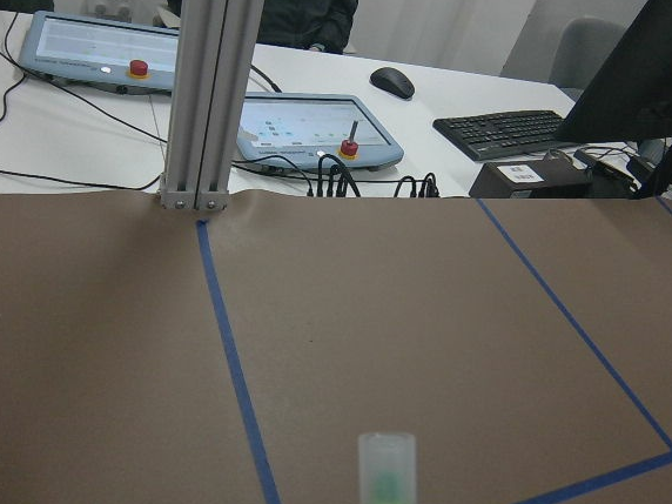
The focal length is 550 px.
[request] Determine whether point (199, 61) is located at a distance greater than 200 mm from the camera.
[reply] Yes
[request] As seen in the photo, which lies farther from the camera: point (631, 347) or point (145, 47)?
[reply] Point (145, 47)
[request] Work out which of point (552, 266) and point (189, 42) is closer to the camera.
[reply] Point (189, 42)
[request] Which is the more faraway one, point (135, 313) or point (466, 44)?
[reply] Point (466, 44)
